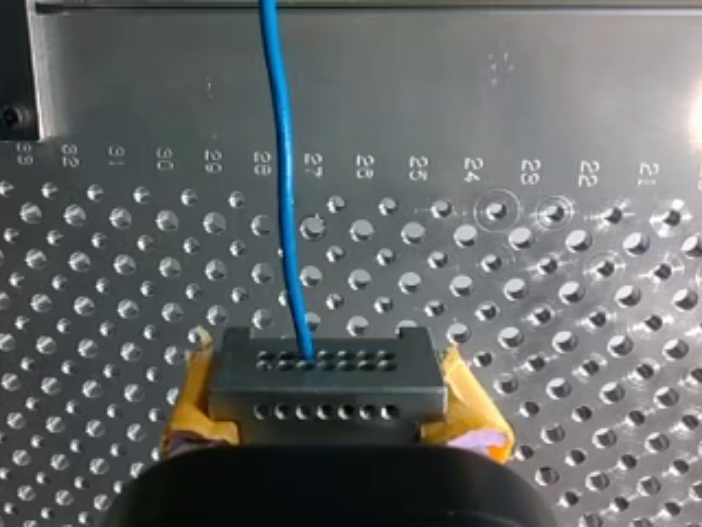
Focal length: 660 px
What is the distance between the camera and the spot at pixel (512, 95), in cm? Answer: 23.9cm.
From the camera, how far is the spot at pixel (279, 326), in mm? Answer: 274mm.
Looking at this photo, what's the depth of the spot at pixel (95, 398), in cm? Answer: 29.5cm.
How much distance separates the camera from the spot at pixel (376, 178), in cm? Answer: 25.3cm.
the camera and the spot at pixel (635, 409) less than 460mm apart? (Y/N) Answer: Y.
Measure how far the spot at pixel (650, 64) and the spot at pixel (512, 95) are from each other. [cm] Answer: 4.5cm.
